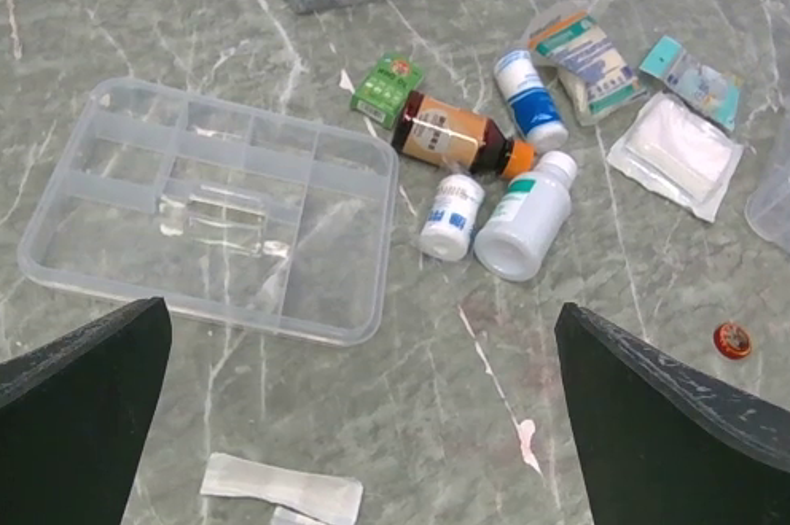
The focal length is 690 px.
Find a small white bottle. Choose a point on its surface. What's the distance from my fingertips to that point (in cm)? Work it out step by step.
Where the fingertips would meet: pixel (360, 317), depth: about 14.9 cm
Small white bottle: pixel (443, 239), depth: about 44.7 cm
Ahead = object depth - fingertip depth = 44.7 - 14.9 = 29.8 cm
Right of the fingertips: about 4.2 cm
Down from the fingertips: about -1.6 cm
Straight-line distance = sqrt(ahead^2 + right^2 + down^2) = sqrt(29.8^2 + 4.2^2 + (-1.6)^2) = 30.1 cm
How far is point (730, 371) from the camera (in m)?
0.47
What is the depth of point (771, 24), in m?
0.73
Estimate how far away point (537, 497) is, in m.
0.40
